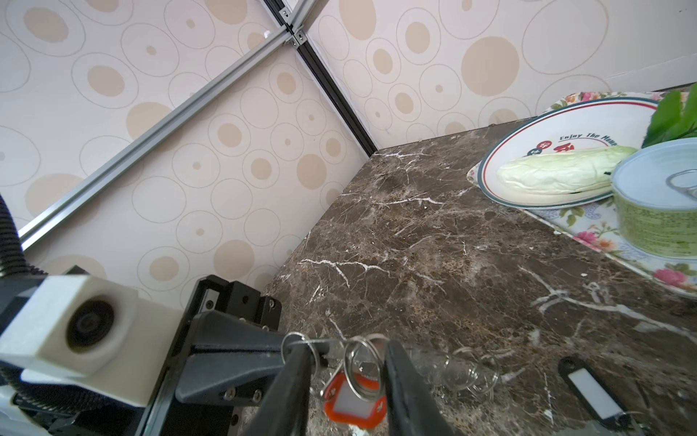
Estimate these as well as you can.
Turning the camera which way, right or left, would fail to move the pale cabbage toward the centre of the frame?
left
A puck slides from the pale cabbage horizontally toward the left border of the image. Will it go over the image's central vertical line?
yes
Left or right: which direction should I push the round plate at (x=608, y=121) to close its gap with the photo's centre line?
left
